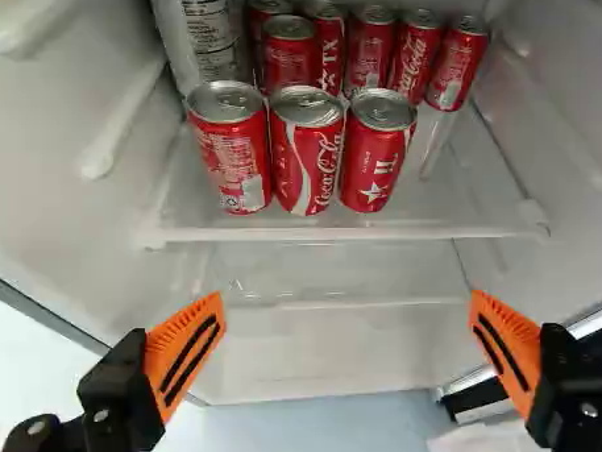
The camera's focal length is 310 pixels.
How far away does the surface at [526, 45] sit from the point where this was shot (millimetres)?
Roughly 318 millimetres from the viewpoint.
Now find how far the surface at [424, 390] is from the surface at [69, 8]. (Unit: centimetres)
Close to 68.5 centimetres.
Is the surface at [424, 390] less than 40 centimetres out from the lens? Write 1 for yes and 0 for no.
0
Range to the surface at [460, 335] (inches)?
Looks like 18.8 inches.
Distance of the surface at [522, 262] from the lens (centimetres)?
Looks like 33.3 centimetres.
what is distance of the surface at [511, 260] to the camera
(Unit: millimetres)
It's 351 millimetres away.
